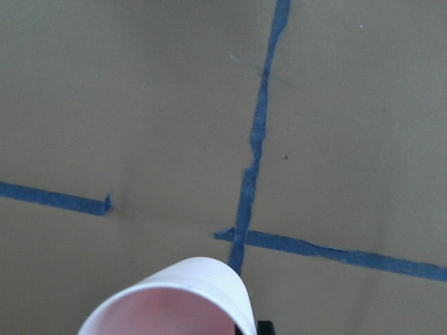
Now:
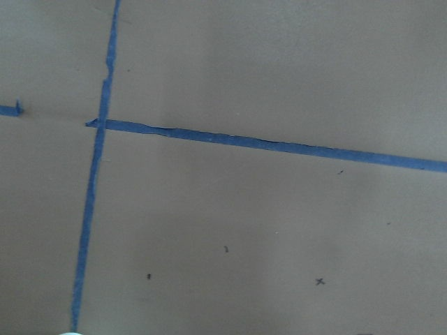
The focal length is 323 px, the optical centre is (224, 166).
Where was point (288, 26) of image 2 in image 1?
out of view
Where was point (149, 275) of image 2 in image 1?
out of view
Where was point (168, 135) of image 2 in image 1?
[344, 261]
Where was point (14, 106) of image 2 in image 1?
[101, 200]
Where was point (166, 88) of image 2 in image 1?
[343, 189]
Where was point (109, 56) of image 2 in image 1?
[255, 134]
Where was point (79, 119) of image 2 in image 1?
[205, 227]
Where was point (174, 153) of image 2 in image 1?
[353, 288]
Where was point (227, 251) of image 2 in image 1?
out of view
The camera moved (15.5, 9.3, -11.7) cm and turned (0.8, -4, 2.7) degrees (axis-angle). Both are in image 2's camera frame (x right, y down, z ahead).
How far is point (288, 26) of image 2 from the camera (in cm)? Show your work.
Same point in image 1: out of view, so can't triangulate
Depth ≈ 32.0 cm
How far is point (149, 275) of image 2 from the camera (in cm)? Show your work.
Same point in image 1: out of view, so can't triangulate
Depth ≈ 32.3 cm
